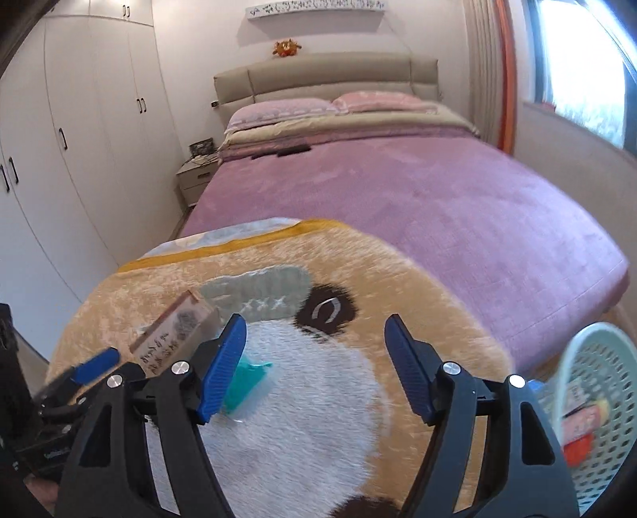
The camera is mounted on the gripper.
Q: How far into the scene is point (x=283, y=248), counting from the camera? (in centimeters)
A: Around 28.0 cm
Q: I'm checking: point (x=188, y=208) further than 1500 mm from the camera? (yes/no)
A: Yes
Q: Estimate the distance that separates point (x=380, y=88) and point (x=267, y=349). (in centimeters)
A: Around 210.8 cm
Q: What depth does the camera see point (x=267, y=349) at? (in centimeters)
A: Around 19.7 cm
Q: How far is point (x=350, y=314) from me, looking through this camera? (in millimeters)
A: Around 210 mm
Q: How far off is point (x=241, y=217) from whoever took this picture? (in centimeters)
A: Around 76.8 cm
